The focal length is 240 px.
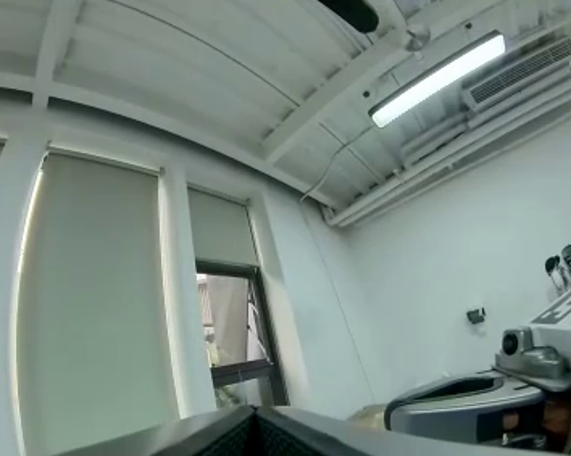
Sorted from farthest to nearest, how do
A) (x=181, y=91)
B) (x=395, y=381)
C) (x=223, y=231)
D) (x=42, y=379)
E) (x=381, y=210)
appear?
(x=381, y=210), (x=395, y=381), (x=223, y=231), (x=181, y=91), (x=42, y=379)

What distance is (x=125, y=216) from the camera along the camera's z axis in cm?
128.3

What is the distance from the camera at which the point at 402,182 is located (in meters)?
2.56

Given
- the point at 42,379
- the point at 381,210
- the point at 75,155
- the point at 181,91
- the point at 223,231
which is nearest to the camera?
the point at 42,379

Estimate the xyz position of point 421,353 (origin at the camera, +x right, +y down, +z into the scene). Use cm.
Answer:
(147.1, 122.7, 218.1)

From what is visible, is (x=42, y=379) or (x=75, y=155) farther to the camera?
(x=75, y=155)

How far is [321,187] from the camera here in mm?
2718

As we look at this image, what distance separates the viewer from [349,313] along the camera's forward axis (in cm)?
227.3

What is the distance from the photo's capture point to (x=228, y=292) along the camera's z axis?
1.78 m

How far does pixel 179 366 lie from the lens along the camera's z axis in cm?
101.2

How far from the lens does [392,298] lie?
8.342 ft

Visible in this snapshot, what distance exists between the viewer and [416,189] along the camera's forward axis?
105.19 inches

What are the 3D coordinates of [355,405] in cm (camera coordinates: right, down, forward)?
(64.3, 144.6, 167.5)

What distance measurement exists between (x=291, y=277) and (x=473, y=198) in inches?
83.83

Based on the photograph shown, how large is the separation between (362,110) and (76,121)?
206.4cm

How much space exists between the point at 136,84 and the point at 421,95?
6.161 feet

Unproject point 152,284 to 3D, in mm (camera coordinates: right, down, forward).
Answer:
(-736, 288, 1199)

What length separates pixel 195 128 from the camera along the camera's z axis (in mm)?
1594

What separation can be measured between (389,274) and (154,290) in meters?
2.40

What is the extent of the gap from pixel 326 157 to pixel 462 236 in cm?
159.3

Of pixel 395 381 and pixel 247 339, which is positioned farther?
pixel 395 381

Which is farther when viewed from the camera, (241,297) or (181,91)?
(241,297)

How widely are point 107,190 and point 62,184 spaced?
268mm
